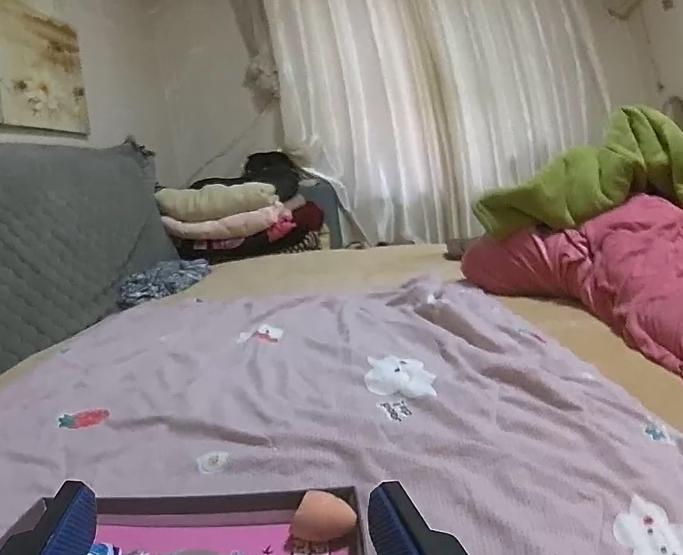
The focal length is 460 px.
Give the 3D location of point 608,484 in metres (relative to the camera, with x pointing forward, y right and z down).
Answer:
(0.330, 0.249, 0.162)

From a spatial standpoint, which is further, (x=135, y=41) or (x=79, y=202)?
(x=135, y=41)

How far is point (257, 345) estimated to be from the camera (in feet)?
2.383

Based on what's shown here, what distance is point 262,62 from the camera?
8.650 feet

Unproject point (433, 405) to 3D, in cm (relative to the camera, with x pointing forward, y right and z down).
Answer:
(49.9, 10.7, 13.8)

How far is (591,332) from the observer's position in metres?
0.723

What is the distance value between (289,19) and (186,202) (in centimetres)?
151.3

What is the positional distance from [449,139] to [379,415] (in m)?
2.484

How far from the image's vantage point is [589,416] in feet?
1.453

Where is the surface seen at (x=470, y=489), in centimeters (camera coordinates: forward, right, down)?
(34.9, 11.7, 17.0)

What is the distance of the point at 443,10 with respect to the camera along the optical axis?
250.8cm

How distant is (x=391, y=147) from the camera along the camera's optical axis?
2720 mm

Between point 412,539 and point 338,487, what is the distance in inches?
10.99

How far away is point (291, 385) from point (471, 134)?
2.490 m

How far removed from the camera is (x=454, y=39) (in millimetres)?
2551

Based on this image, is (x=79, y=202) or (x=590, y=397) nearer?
(x=590, y=397)

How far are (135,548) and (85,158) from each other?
144.6 cm

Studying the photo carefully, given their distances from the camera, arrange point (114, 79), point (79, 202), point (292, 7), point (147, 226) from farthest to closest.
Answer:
1. point (292, 7)
2. point (114, 79)
3. point (147, 226)
4. point (79, 202)

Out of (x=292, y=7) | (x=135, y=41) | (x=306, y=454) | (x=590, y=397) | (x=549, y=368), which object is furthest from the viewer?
(x=292, y=7)

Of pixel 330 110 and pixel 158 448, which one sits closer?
pixel 158 448

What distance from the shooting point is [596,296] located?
2.607 ft

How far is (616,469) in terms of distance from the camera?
348 millimetres

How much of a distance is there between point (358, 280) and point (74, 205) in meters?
0.865
